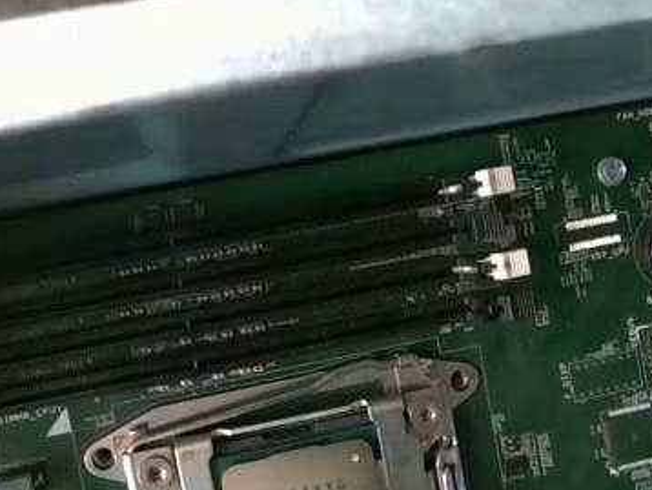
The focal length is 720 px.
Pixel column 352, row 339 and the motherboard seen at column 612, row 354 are 7 centimeters apart.
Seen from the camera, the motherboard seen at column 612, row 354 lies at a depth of 20 centimeters.
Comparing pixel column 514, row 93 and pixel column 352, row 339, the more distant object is pixel column 352, row 339.
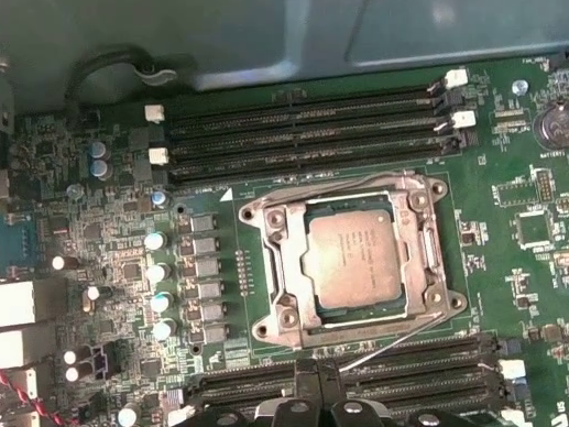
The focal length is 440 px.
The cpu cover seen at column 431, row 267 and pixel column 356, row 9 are 12 centimeters apart.
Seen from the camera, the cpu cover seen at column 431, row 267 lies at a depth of 20 centimeters.
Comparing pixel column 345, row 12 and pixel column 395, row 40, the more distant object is pixel column 395, row 40.
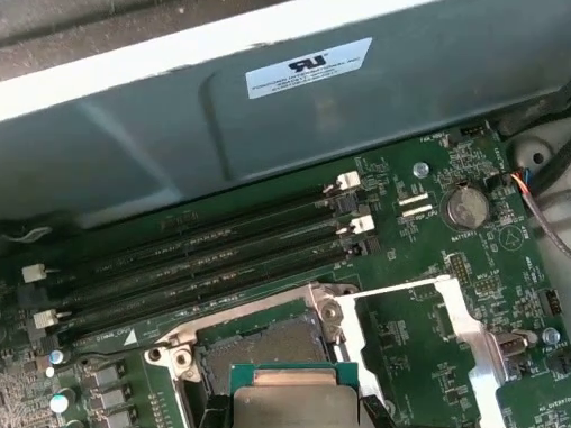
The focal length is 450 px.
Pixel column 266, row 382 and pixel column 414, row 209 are 11 centimeters apart.
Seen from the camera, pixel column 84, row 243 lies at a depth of 20 centimeters.
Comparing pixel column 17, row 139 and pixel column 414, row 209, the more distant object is pixel column 414, row 209.
